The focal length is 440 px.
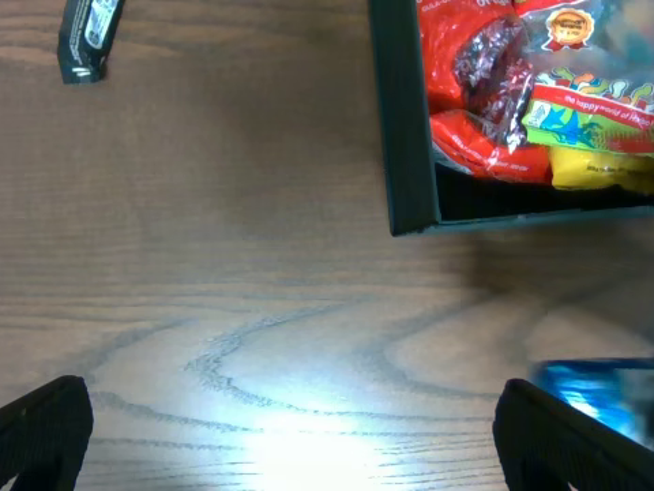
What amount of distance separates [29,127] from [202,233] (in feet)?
0.455

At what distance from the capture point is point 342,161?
30.3 cm

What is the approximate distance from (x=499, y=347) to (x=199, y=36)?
0.295 meters

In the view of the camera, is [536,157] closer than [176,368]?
Yes

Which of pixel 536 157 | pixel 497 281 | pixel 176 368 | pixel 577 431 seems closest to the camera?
pixel 577 431

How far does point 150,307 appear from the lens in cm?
28.7

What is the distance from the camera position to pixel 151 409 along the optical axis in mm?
285

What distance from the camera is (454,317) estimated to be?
12.12 inches

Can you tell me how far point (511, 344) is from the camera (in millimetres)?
311

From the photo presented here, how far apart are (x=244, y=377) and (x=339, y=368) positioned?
0.210ft

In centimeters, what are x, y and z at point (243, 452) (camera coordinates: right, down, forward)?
(-5.6, 13.8, 29.0)

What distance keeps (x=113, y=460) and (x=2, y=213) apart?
182 mm

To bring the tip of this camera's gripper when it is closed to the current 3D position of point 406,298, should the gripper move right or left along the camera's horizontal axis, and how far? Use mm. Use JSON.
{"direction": "right", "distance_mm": 62}

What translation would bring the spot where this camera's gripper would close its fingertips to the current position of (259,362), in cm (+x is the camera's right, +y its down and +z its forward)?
(-3.6, 4.4, 19.9)

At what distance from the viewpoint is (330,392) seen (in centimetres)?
29.8

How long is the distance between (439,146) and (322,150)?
85 millimetres

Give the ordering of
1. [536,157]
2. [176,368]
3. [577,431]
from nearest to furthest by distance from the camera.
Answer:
[577,431], [536,157], [176,368]

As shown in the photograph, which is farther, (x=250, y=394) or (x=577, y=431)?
(x=250, y=394)

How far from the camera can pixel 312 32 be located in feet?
0.999

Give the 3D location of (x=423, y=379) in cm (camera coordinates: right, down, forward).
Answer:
(6.4, 9.1, 30.4)

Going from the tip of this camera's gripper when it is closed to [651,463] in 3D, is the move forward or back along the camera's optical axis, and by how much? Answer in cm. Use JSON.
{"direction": "back", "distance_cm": 3.2}

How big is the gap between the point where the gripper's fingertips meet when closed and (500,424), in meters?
0.046

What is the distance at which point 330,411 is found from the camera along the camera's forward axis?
29.7 centimetres

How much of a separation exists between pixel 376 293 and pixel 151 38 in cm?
23.2

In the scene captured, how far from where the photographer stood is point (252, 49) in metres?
0.300

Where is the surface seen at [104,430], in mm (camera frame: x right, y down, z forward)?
(-149, 123, 281)

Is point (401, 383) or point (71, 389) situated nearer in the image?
point (71, 389)
